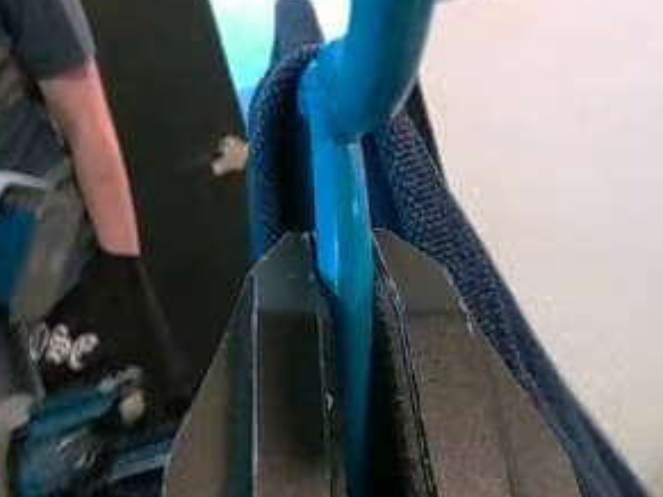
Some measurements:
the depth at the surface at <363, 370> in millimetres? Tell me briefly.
The distance between the lens and the surface at <363, 370> is 87mm.
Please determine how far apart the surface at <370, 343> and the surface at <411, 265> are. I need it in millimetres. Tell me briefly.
Straight-line distance, the surface at <370, 343> to the surface at <411, 265>: 9mm.
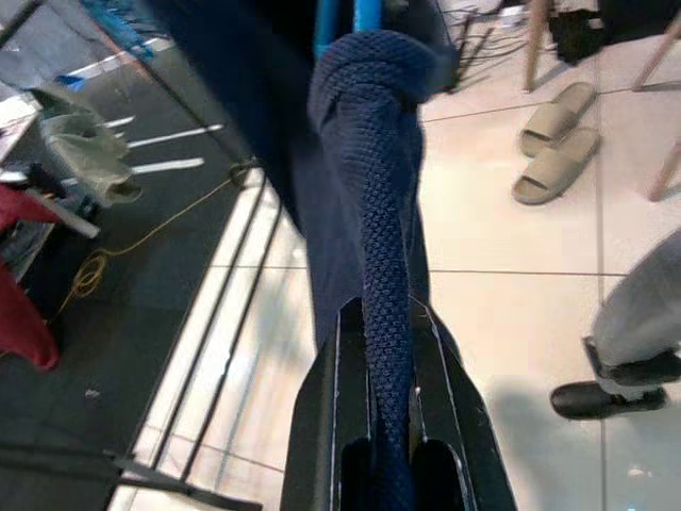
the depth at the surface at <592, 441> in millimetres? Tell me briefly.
The distance between the lens and the surface at <592, 441> is 756mm.
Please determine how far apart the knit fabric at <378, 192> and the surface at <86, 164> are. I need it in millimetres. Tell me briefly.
Straight-line distance, the knit fabric at <378, 192> to the surface at <86, 164>: 850mm.
